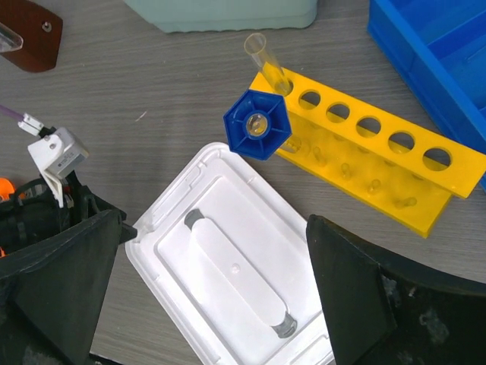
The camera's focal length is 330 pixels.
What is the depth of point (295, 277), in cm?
40.0
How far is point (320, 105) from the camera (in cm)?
32.8
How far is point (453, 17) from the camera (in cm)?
37.3
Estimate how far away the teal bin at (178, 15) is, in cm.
46.1
